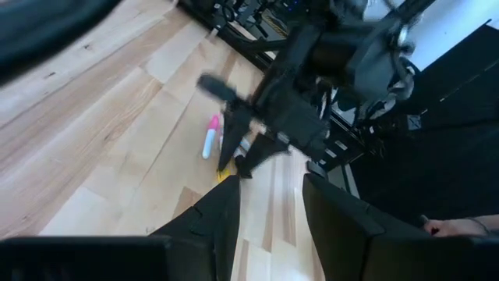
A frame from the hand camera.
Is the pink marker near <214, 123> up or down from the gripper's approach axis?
down
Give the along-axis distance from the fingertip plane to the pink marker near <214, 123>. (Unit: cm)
28.4 cm
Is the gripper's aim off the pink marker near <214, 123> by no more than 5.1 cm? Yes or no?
no
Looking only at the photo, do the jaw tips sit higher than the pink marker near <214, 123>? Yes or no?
no
